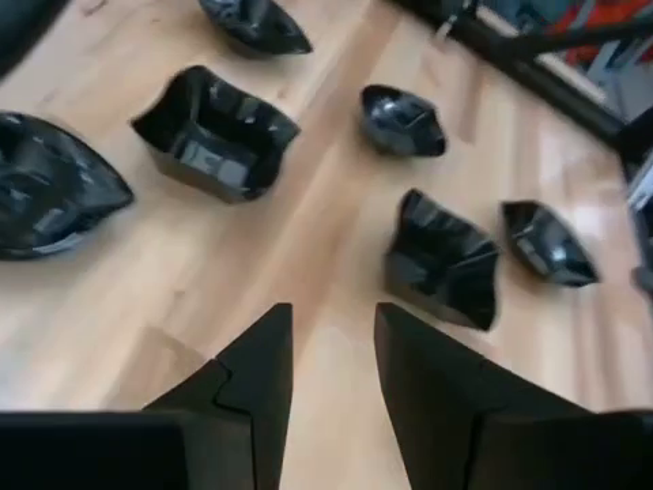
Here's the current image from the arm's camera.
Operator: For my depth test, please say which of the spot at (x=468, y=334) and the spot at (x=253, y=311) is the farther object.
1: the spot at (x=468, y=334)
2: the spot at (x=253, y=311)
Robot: 1
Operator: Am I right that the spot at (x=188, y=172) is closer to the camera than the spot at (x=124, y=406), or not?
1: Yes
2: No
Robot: 2
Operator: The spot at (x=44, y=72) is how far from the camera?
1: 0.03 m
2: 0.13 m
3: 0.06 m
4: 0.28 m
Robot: 4
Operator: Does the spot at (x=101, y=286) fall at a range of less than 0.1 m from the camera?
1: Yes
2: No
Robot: 2
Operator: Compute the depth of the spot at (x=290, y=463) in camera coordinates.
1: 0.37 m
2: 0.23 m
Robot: 2
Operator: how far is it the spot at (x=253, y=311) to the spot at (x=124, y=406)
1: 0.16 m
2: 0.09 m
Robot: 2
